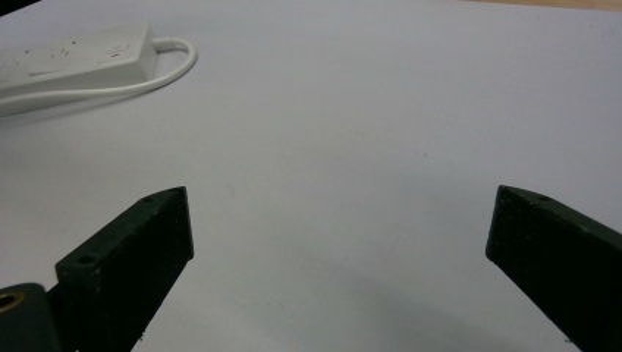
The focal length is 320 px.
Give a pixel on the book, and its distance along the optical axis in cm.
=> Not in frame.
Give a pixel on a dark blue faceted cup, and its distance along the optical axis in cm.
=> Not in the image.
